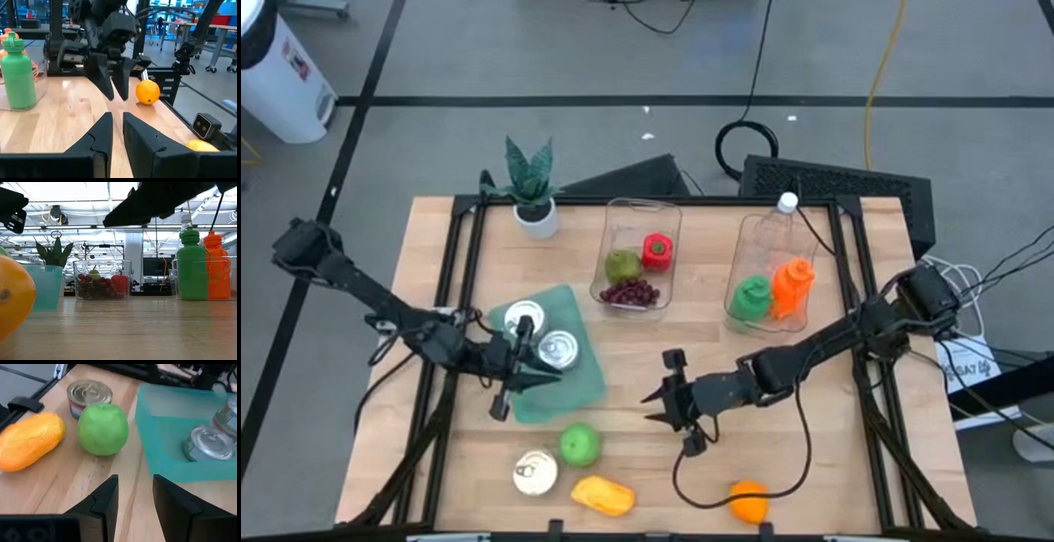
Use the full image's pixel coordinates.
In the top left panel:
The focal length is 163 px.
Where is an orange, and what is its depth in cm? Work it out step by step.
Position in the image: (148, 92)
Endpoints: (136, 92), (160, 92)
Apparent size = 160 - 136 = 24 px
Actual size: about 7.3 cm
Distance = focal length * actual size / apparent size = 163 * 7.3 / 24 = 49.6 cm
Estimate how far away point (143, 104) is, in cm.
52.7
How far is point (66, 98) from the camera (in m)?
0.54
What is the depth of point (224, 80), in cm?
383.4
